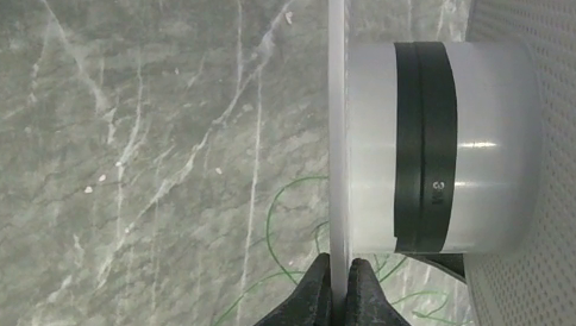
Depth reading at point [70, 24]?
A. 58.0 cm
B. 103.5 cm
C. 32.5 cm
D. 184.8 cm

C

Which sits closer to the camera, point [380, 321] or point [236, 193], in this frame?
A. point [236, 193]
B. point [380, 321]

B

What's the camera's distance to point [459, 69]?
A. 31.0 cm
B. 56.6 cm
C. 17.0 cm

C

